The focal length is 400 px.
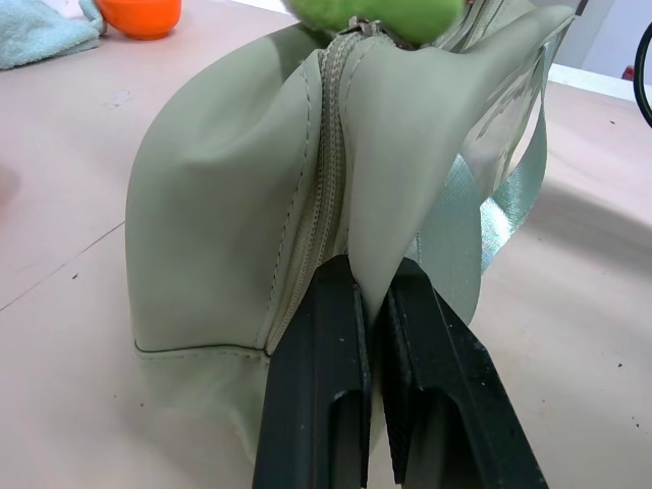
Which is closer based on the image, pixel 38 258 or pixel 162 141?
pixel 162 141

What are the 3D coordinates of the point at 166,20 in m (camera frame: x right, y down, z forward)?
(-0.208, -0.287, 0.507)

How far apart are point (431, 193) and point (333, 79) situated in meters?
0.04

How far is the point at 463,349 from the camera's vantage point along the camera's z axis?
0.211 ft

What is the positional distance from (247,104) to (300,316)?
0.06 m

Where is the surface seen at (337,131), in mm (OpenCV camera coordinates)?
(2, -25, 91)

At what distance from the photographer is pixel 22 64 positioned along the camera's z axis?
1.406 feet

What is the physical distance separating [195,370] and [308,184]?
0.07m

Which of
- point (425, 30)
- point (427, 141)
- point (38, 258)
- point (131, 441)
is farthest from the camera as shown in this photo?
point (38, 258)

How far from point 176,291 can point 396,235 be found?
62 millimetres

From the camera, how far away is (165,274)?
0.10 m

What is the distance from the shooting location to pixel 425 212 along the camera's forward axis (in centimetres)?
7.2

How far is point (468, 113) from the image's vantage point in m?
0.08

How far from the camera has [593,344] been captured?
0.23 meters

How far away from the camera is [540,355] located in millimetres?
217

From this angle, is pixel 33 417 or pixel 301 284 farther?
pixel 33 417

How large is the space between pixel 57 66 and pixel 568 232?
20.88 inches

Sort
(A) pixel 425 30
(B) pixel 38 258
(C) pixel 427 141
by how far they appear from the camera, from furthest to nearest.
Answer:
(B) pixel 38 258 → (A) pixel 425 30 → (C) pixel 427 141

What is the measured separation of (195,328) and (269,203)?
4.1 centimetres

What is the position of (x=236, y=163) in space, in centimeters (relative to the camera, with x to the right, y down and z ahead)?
(-2.1, -1.8, 9.1)

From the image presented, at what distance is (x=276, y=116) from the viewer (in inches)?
3.57

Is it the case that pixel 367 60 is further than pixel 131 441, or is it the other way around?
pixel 131 441

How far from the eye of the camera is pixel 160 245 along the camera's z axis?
0.324 ft
